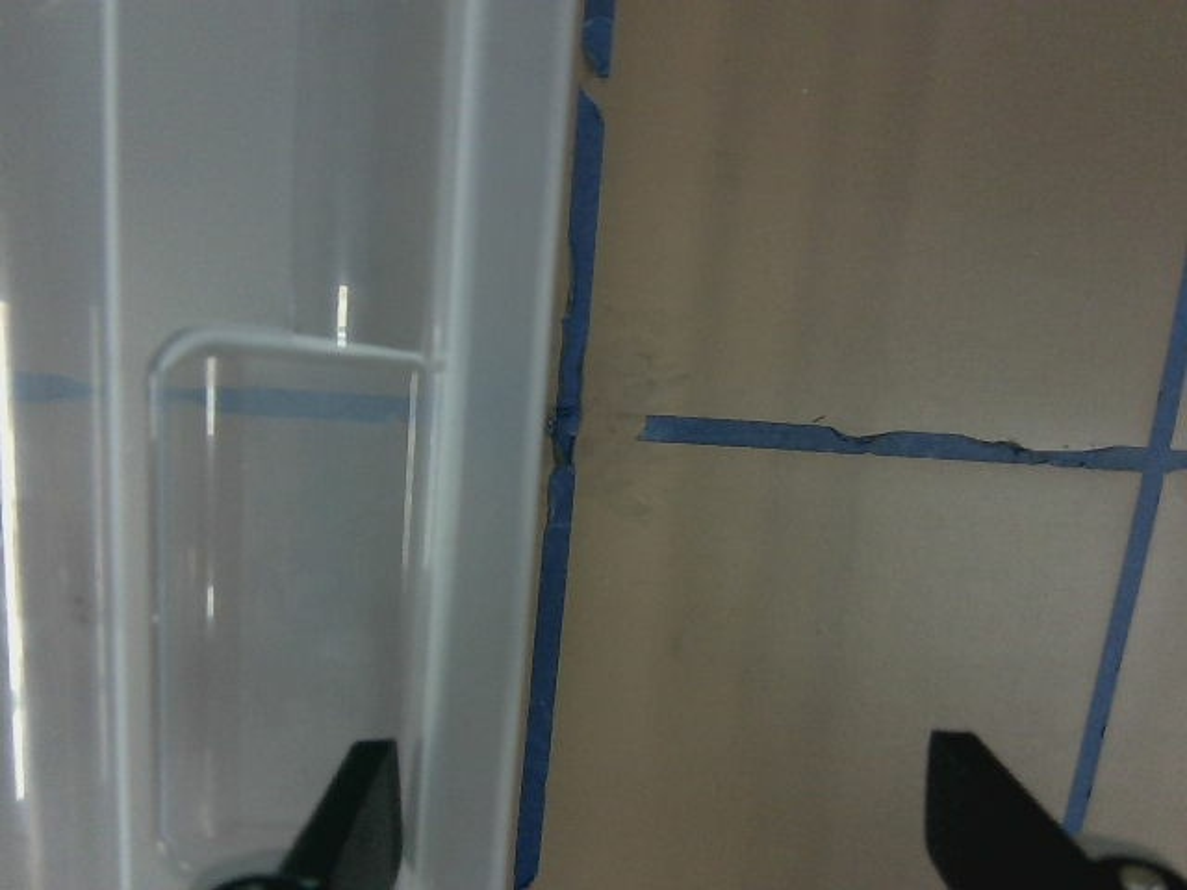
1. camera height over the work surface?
30.7 cm.
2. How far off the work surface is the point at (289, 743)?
0.0 cm.
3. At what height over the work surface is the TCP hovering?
16.6 cm.
